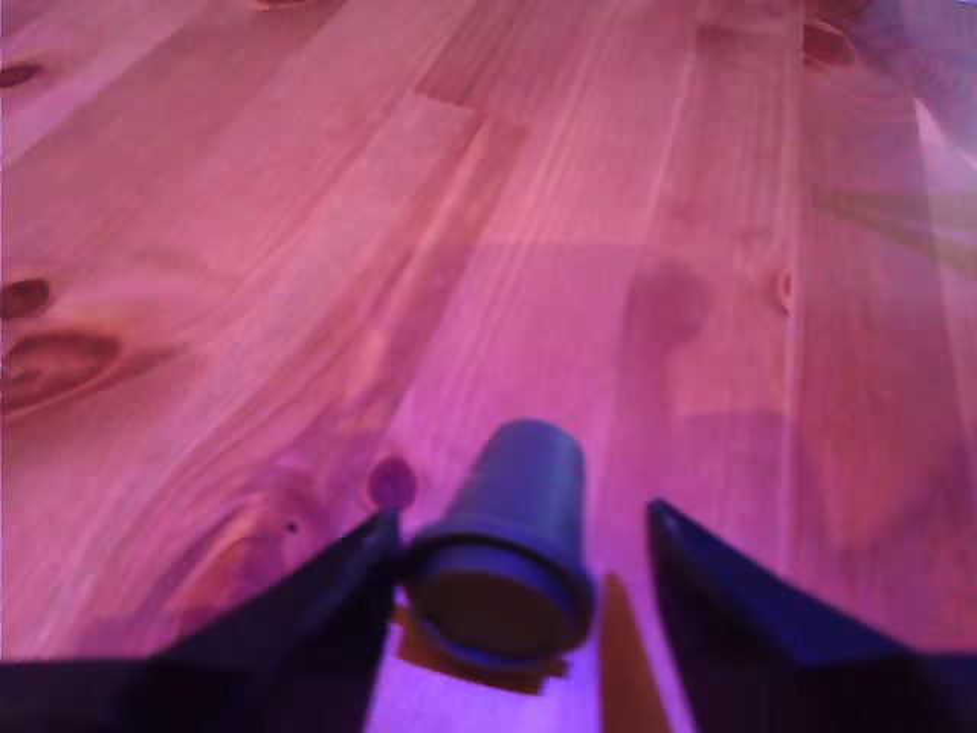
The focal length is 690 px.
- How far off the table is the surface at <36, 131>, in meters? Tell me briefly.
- It's 0.000 m up.
